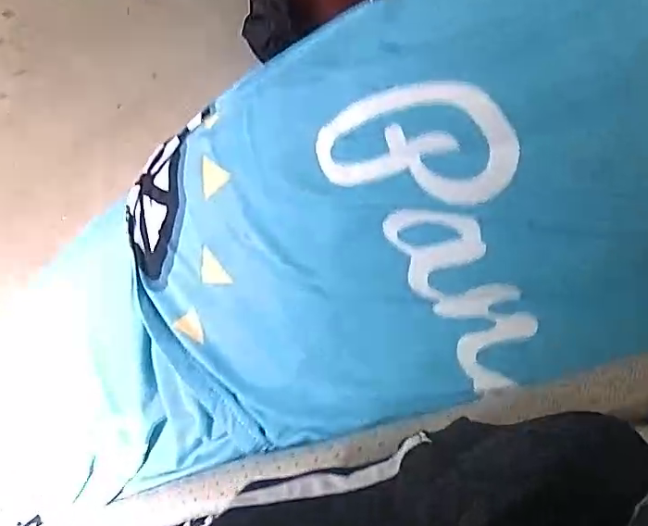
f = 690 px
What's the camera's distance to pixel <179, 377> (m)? Approximately 0.373m.
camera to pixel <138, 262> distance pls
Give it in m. Estimated at 0.368m.
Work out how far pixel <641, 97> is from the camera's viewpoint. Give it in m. Estimated at 0.209m.
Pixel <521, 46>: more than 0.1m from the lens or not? yes
